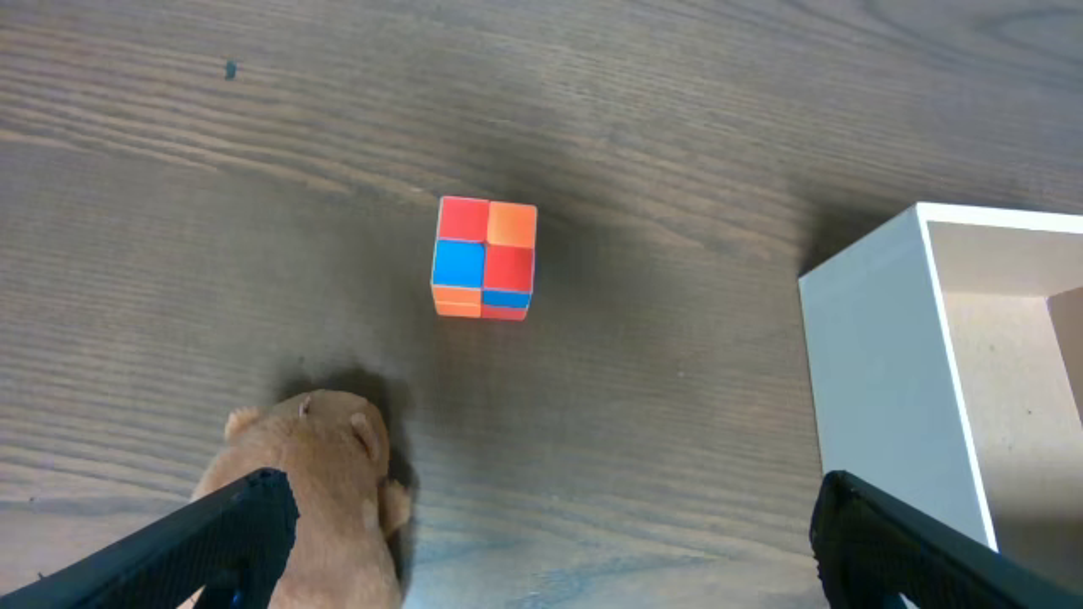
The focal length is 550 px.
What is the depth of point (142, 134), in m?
0.32
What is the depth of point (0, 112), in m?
0.32
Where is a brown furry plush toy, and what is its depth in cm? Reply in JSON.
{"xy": [317, 438], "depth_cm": 21.8}
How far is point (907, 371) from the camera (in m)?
0.26
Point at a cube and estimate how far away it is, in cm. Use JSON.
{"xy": [486, 229], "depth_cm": 27.7}
